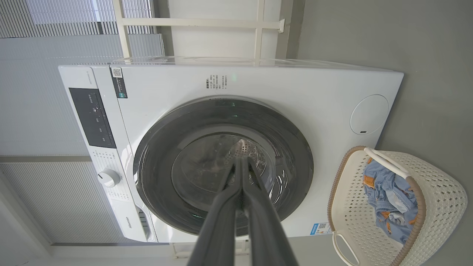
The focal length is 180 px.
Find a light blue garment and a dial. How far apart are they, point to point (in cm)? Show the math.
Light blue garment: pixel (391, 198), depth ≈ 38.8 cm
Dial: pixel (109, 177), depth ≈ 48.1 cm
Gap in the image plane ≈ 67.7 cm
Depth gap = 48.1 − 38.8 = 9.3 cm
Total distance = √(gap in the image plane² + depth gap²) = √(67.7² + 9.3²) = 68.3 cm
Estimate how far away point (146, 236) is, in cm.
61.0
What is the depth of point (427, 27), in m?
0.38
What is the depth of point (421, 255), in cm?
31.1
